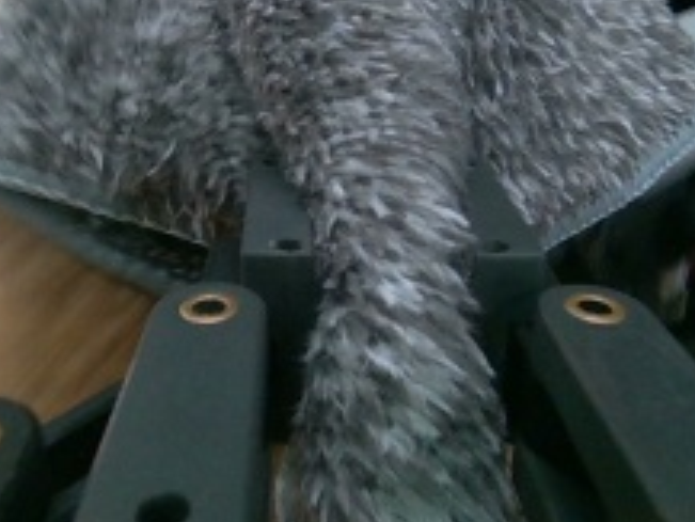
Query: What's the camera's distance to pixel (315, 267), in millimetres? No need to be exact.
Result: 85 mm
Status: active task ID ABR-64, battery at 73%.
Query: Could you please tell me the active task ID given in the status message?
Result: The active task ID is ABR-64.
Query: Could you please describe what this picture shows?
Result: A close-up shows grey, furry fabric hanging down between the dark fingers of a gripper, with a brown wood-like surface partly visible at the left.
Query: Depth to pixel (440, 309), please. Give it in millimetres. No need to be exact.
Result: 82 mm
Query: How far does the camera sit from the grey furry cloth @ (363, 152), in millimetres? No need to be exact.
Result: 91 mm
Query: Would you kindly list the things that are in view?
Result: Grey furry fabric, dark gripper parts with copper-coloured rings, and a brown wood-like surface are in view.
